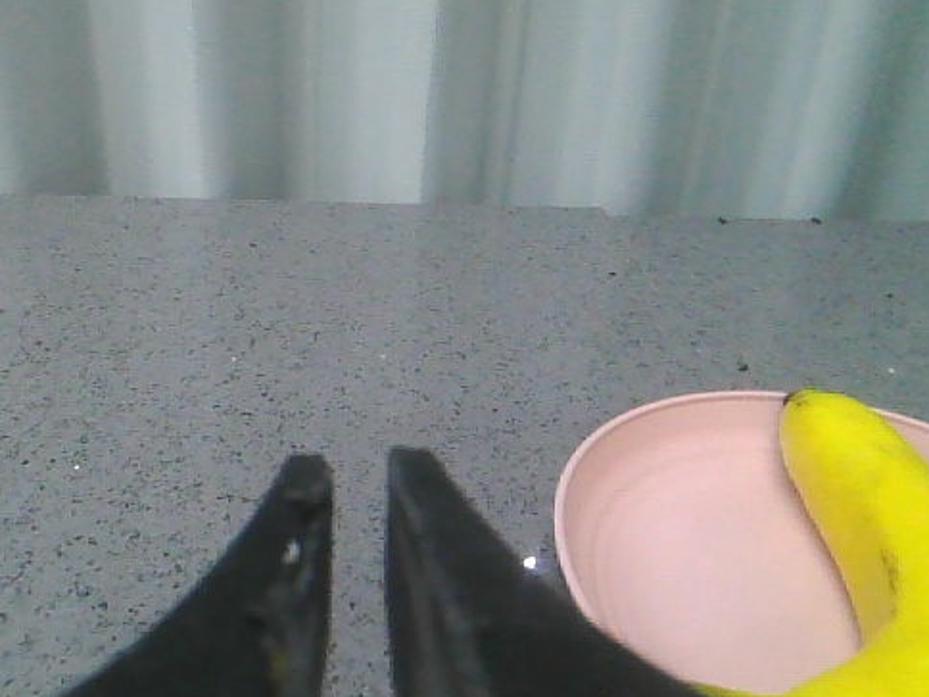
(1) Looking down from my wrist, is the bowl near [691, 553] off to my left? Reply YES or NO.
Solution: NO
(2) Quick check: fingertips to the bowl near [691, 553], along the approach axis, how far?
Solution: About 19.2 cm along the axis.
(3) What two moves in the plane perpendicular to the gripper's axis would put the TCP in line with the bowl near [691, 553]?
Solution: Shift 12.6 cm right and 13.7 cm down.
